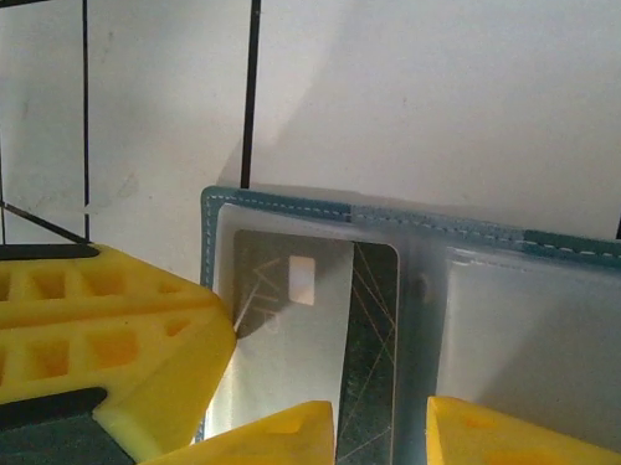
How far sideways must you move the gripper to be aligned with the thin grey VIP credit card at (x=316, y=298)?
For the thin grey VIP credit card at (x=316, y=298): 1.4 centimetres left.
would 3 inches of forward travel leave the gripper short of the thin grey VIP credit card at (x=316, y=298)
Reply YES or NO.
NO
